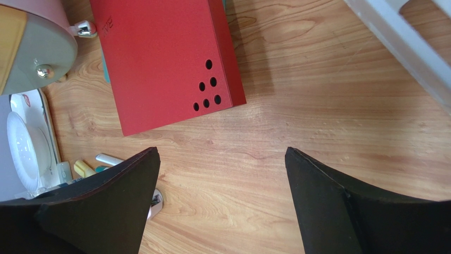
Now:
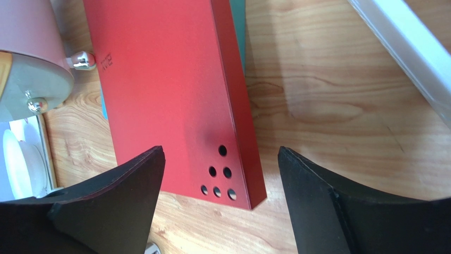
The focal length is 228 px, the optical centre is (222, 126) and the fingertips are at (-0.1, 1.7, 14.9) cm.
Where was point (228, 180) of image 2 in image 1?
[214, 88]
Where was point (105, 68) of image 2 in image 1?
[106, 32]
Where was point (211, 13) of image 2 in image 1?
out of view
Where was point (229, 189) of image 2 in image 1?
[215, 96]
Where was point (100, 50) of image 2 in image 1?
[101, 17]
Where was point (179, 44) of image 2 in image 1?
out of view
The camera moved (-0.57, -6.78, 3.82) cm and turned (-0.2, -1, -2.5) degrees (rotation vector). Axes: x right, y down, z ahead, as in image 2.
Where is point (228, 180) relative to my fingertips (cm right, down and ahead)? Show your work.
In image 1: (214, 88)
Lens distortion: small
Corrected for the turn = (214, 88) rotated by (0.2, 1, 2.5) degrees = (220, 87)
Parallax in y = 87 - 180 = -93 px
Pixels from centre = 87 - 126 = -39 px
Depth = (focal length * move down - pixels from centre * move ahead) / parallax = (228 * (-6.78) - (-39) * 3.82) / (-93) = (-1545.84 - (-148.98)) / (-93) = -1396.86 / (-93) = 15.0 cm
Right of the camera = (x - centre x) * depth / focal length = (228 - 222) * 15.0 / 228 = 0.4 cm
Down from the camera = (y - centre y) * depth / focal length = (180 - 126) * 15.0 / 228 = 3.6 cm
From the fingertips = (right, down, depth) - fingertips = (0.4, 3.6, 15.0) - (-0.1, 1.7, 14.9) = (0.5, 1.9, 0.1) cm
Is that point where the fingertips would close? maybe
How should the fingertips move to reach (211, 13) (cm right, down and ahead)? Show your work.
In image 1: out of view, so can't triangulate
Depth by eye ~ 13.4 cm
Right of the camera = (x - centre x) * depth / focal length = (211 - 222) * 13.4 / 228 = -0.6 cm
Down from the camera = (y - centre y) * depth / focal length = (13 - 126) * 13.4 / 228 = -6.6 cm
From the fingertips = (right, down, depth) - fingertips = (-0.6, -6.6, 13.4) - (-0.1, 1.7, 14.9) = (-0.5, -8.3, -1.5) cm
Is that point where the fingertips would close? no
